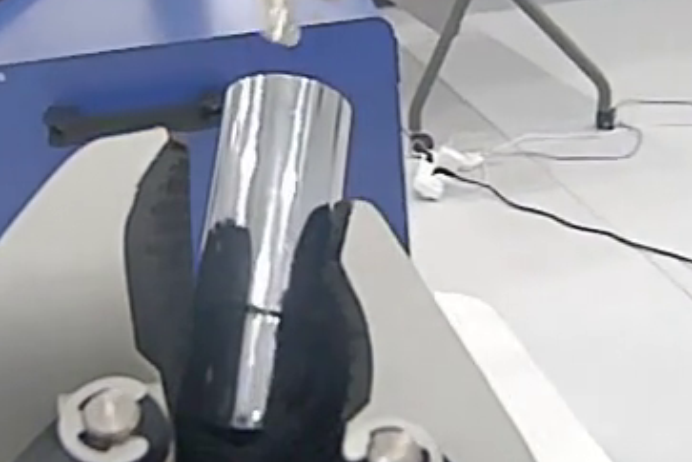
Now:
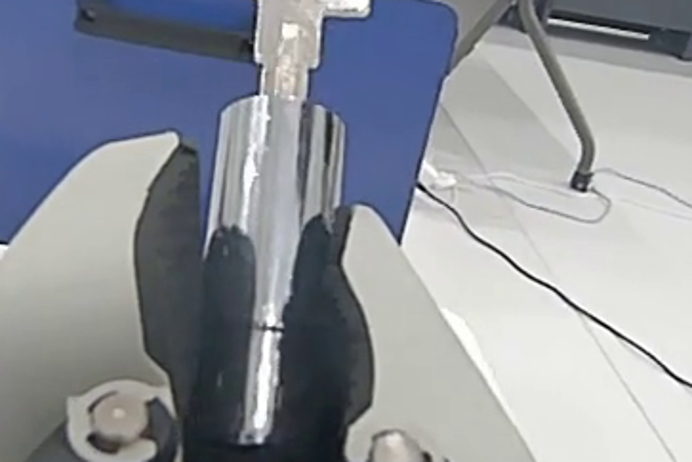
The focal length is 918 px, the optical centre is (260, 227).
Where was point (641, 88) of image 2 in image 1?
[641, 11]
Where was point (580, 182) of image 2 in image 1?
[605, 121]
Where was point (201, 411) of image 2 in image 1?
moved
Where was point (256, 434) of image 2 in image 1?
moved
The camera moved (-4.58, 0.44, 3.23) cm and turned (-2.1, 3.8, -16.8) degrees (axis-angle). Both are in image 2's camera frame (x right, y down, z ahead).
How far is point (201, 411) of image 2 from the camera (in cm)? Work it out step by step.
Same point in image 1: it moved, so can't triangulate
Depth by eye ~ 11.3 cm
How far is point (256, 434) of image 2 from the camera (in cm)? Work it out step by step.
Same point in image 1: it moved, so can't triangulate
Depth by eye ~ 11.2 cm
